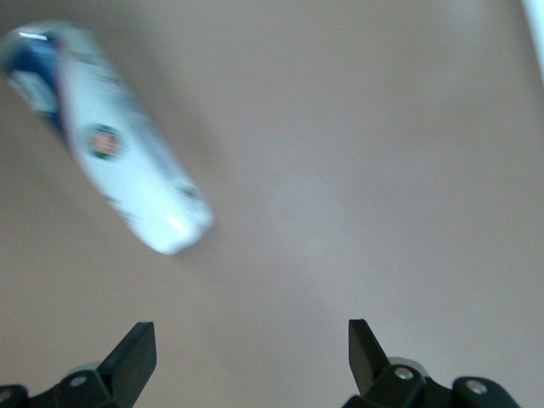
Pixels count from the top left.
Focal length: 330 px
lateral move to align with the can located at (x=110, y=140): Left 12.2 centimetres
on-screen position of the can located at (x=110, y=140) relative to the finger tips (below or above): Above
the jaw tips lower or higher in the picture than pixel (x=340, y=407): Higher
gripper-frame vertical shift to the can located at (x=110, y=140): Up 10.0 centimetres
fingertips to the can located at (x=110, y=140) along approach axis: 11.9 centimetres
